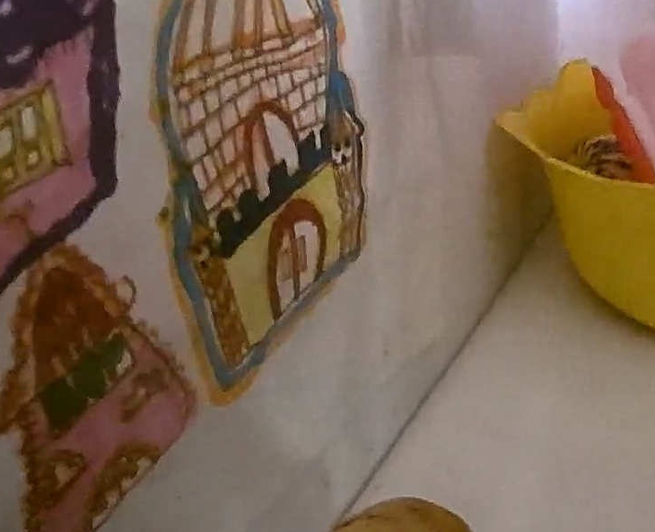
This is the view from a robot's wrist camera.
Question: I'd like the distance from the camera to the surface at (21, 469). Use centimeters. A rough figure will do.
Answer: 10 cm

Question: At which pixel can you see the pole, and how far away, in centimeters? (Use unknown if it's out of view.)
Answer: unknown

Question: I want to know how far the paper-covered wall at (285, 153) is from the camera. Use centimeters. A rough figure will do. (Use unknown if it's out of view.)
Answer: 16 cm

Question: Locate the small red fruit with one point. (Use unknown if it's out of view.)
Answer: unknown

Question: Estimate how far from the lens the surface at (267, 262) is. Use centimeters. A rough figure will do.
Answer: 16 cm

